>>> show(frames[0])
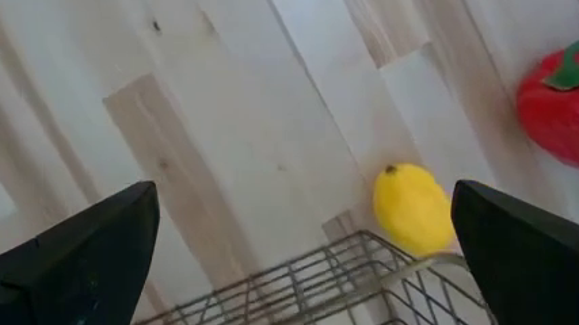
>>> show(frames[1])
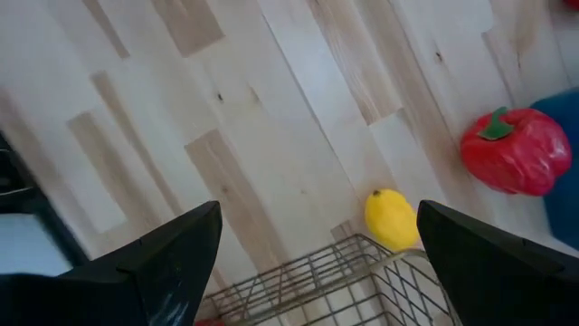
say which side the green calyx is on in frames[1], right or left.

right

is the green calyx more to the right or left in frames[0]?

right

